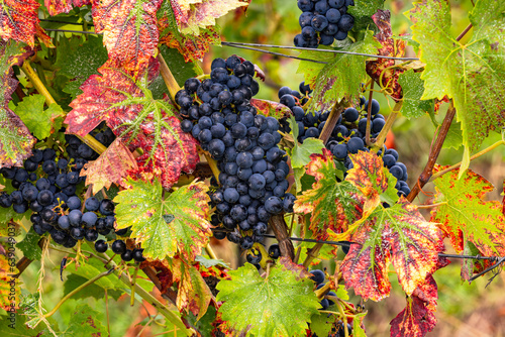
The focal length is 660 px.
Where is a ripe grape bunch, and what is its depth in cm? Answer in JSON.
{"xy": [236, 150], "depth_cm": 58.2}
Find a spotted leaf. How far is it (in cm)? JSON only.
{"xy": [392, 247], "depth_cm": 56.6}
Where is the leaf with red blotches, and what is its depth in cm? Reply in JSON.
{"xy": [135, 120], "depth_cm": 58.2}
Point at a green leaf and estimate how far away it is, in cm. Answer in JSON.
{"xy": [155, 224], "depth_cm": 57.0}
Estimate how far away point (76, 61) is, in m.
0.632
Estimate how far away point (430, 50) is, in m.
0.547
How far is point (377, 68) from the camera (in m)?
0.643
